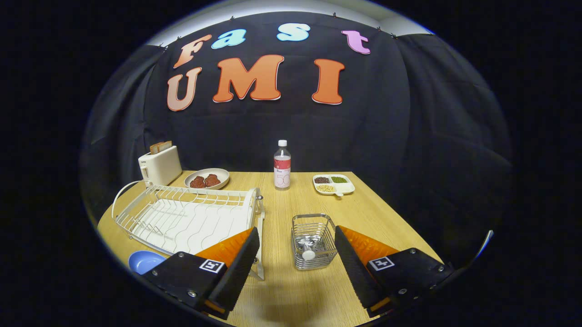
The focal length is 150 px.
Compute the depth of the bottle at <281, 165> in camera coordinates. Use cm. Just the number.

48.3

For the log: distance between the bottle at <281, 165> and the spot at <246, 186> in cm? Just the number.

17.4

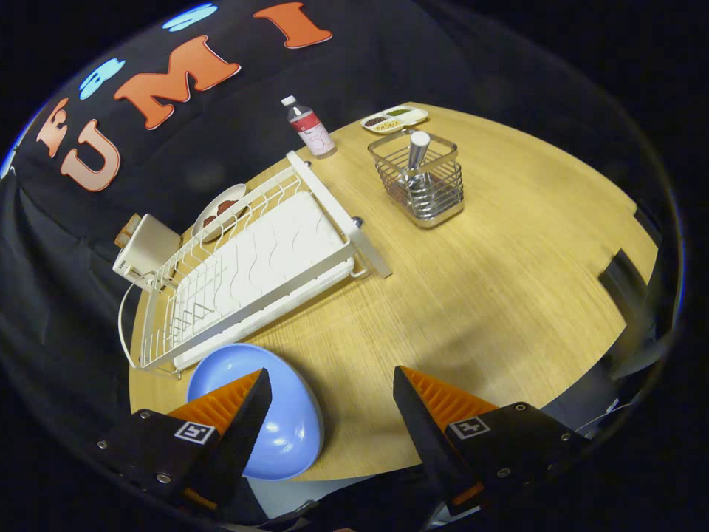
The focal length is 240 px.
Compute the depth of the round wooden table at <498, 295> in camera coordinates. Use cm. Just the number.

18.2

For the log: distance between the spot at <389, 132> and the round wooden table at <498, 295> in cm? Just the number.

46.8

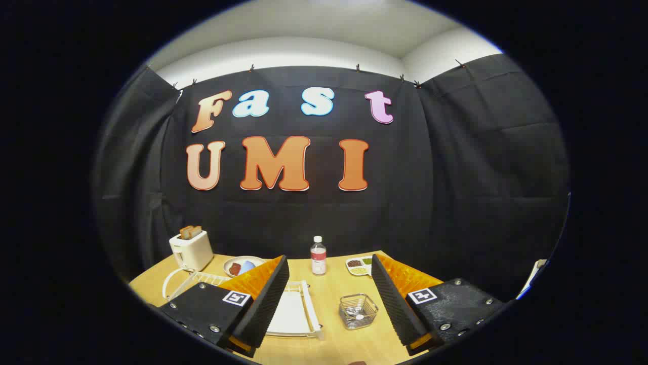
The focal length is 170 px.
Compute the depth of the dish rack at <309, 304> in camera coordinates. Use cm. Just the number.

26.7

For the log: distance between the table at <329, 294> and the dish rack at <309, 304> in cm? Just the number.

20.3

